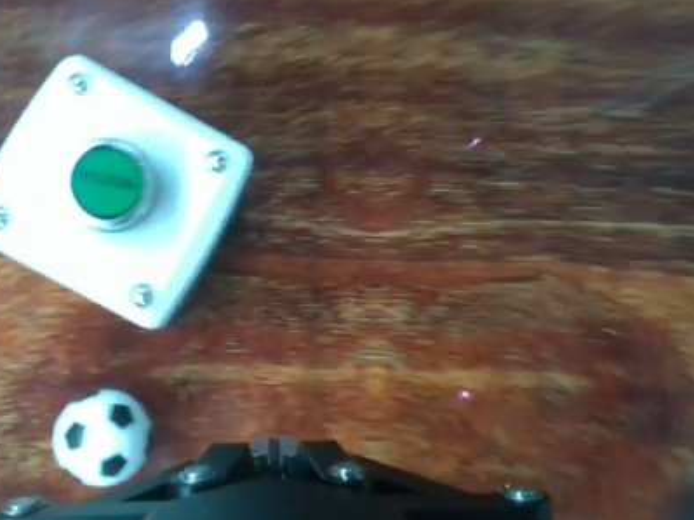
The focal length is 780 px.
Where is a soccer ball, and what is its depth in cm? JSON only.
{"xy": [101, 437], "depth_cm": 28.9}
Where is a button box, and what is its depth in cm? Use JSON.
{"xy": [108, 190], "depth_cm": 24.8}
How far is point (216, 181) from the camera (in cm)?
26.4
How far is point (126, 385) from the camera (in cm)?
32.5
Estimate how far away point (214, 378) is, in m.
0.329
